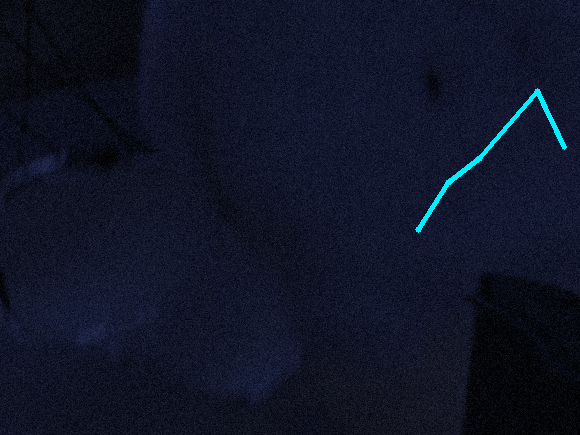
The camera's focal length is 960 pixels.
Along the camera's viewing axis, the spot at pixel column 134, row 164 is 350 mm out.
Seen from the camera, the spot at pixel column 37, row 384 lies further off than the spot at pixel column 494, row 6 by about 64 mm.
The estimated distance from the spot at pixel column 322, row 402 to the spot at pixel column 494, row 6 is 221 mm.
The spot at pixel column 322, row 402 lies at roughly 399 mm from the camera.
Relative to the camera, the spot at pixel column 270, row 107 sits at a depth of 191 mm.
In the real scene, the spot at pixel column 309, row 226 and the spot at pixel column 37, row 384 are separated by 124 mm, point to point.
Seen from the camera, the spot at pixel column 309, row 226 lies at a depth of 200 mm.
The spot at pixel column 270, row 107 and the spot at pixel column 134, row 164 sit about 168 mm from each other.
